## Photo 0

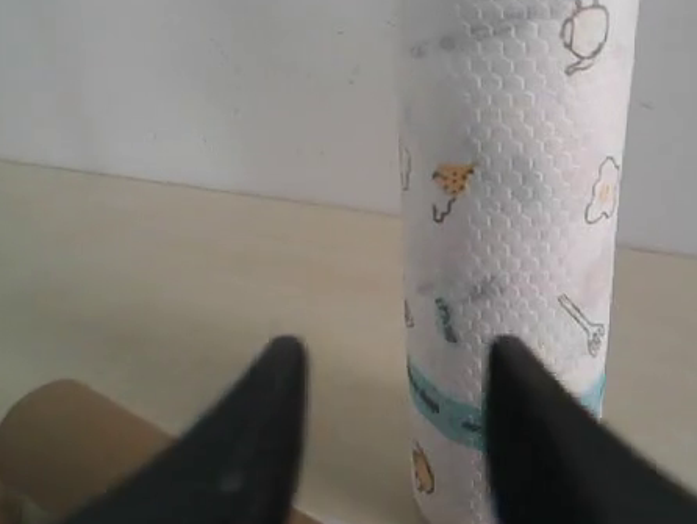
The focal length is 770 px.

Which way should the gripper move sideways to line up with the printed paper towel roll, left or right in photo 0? Right.
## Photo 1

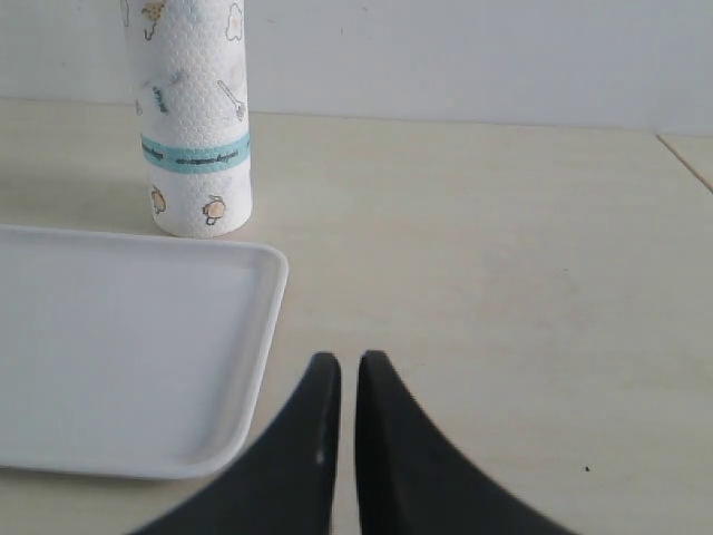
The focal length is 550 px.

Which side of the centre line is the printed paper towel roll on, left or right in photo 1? Left.
